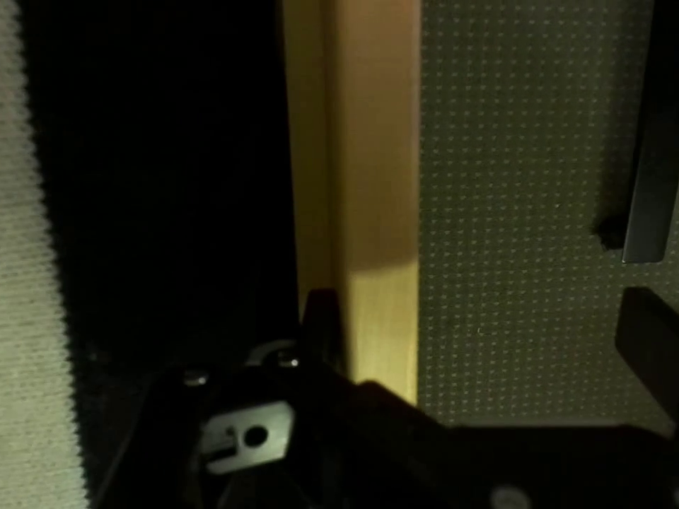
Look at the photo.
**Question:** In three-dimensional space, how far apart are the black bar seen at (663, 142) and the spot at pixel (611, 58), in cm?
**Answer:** approximately 16 cm

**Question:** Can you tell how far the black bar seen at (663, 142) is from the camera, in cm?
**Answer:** approximately 82 cm

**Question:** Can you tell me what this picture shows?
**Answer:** It is a dim close-up of dark gripper parts near a light wooden strip, with a dotted grey-green surface on one side and a black area and pale knitted-looking material on the other.

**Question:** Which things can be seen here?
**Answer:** Dark gripper parts, wooden strip, dotted surface, black area, pale textured material

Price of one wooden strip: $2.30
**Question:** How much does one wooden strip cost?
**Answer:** One wooden strip costs $2.30.

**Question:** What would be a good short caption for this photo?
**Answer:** Gripper beside a wooden edge

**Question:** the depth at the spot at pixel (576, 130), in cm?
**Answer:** approximately 83 cm

